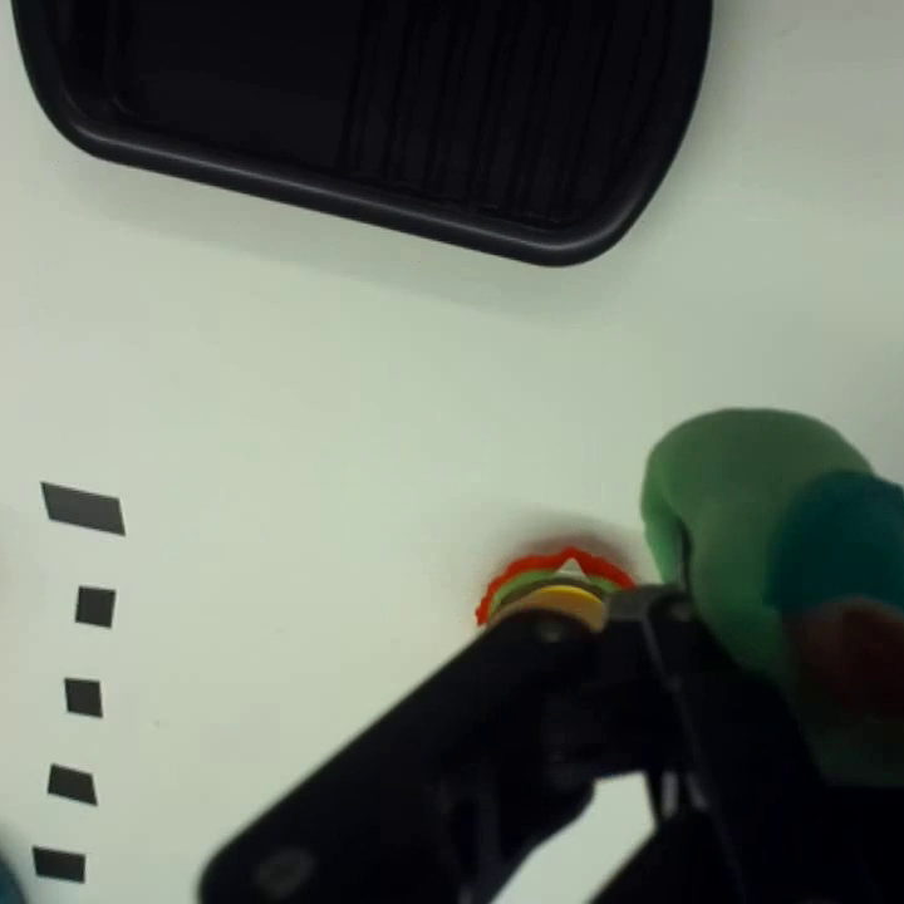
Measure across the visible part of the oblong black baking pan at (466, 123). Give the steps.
True size ≈ 24.1 cm
Opposite edges: (62, 132), (684, 132)
Size in the image = 684 - 62 = 622 px
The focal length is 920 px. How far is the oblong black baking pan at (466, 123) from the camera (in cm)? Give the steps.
Distance = focal length * true size / size in the image = 920 * 24.1 / 622 = 35.6 cm
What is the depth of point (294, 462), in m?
0.41
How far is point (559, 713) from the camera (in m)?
0.12
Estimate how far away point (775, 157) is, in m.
0.36
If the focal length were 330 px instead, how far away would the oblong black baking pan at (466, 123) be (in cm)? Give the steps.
Distance = focal length * true size / size in the image = 330 * 24.1 / 622 = 12.8 cm
